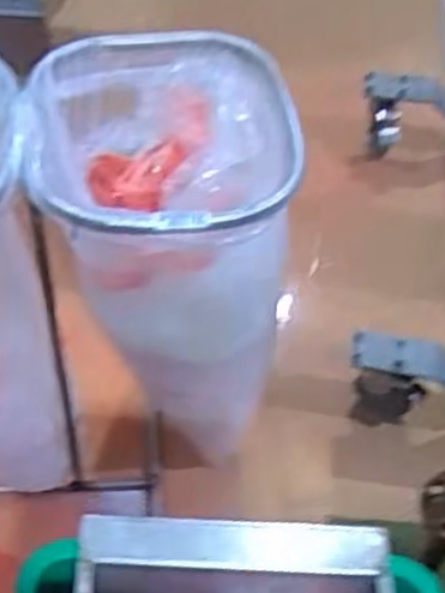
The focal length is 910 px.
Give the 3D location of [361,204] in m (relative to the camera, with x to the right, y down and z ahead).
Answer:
(0.340, -0.225, 2.305)

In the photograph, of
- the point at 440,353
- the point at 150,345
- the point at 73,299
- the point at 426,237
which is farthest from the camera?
the point at 426,237

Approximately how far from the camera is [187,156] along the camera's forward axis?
3.878 ft

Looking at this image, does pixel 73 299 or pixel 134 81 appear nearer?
pixel 134 81

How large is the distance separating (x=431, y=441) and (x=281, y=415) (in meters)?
0.288

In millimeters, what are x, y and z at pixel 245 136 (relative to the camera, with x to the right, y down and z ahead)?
(28, -203, 1176)

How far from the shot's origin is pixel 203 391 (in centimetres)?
144.9

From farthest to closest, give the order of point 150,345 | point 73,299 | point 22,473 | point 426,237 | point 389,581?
point 426,237 → point 73,299 → point 22,473 → point 150,345 → point 389,581

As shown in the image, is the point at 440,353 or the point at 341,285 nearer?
the point at 440,353

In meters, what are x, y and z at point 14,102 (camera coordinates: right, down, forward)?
(-0.265, -0.247, 1.156)

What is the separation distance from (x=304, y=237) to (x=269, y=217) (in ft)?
4.599

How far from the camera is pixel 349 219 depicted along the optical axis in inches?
91.52

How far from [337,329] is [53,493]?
0.851 metres

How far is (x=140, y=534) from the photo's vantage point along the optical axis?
780 millimetres

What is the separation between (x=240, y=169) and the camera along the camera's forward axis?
105.3 cm

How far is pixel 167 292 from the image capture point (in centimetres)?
113.6

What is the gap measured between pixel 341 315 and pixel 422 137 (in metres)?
0.595

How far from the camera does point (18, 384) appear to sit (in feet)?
4.362

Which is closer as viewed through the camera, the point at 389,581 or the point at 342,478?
the point at 389,581

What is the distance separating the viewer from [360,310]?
83.06 inches

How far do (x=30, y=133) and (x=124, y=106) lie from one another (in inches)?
7.81

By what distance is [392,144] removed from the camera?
2388mm

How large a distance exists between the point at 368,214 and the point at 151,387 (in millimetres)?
1022
